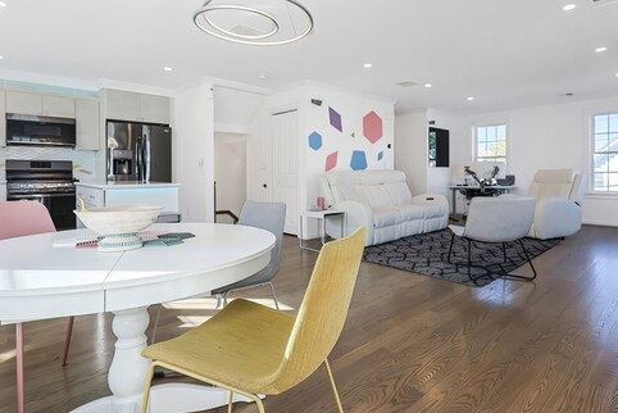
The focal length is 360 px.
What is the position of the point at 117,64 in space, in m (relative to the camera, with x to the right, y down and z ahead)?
(-2.46, -1.86, 4.75)

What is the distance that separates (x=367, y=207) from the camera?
4.78 metres

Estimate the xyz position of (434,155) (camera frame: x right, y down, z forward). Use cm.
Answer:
(286, -116, 779)

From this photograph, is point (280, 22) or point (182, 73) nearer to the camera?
point (280, 22)

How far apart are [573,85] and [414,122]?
10.1 ft

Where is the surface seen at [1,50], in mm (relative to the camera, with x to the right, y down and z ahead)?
(-3521, -1818, 4336)

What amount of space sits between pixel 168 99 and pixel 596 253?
22.2ft

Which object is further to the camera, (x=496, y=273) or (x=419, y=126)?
(x=419, y=126)

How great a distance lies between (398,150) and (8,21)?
683 cm

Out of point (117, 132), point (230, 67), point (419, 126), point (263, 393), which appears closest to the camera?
point (263, 393)

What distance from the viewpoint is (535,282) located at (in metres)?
3.22

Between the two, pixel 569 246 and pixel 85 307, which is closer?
pixel 85 307

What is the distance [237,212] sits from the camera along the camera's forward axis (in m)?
7.69

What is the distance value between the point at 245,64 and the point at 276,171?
75.9 inches

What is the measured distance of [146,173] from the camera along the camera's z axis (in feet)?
19.4

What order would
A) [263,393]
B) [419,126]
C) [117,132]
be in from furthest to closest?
[419,126] > [117,132] > [263,393]

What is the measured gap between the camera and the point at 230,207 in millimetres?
7806

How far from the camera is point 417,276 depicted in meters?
3.57

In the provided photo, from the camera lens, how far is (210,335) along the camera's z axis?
1.34 metres

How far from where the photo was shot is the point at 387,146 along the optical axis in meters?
6.93

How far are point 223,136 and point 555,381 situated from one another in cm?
697

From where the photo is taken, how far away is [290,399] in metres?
1.73

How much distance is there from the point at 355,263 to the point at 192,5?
2927 millimetres
